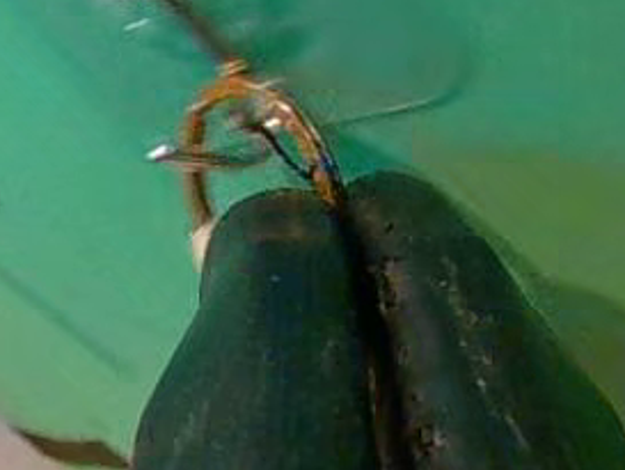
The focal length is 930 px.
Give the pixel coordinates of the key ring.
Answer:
(232, 129)

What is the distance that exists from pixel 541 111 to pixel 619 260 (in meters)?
0.023

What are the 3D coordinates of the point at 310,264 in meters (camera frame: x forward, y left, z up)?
(0.077, 0.000, -0.002)

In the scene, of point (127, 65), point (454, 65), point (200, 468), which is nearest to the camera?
point (200, 468)

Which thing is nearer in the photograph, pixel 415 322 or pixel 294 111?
pixel 415 322

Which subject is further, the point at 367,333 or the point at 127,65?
the point at 127,65

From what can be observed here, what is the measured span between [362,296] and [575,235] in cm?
3.6

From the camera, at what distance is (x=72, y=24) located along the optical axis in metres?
0.116

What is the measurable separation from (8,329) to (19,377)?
0.112ft

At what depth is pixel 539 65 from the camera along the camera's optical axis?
91mm

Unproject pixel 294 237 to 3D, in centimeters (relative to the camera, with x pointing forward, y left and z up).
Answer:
(8.2, 0.2, 0.0)

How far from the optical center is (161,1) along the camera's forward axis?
0.347 ft

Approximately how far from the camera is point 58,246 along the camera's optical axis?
0.177m

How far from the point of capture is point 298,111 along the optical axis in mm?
108

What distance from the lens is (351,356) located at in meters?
0.068

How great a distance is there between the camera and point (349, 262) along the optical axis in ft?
0.282

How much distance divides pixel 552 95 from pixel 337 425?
0.046 metres

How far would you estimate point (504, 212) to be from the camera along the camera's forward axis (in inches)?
4.32
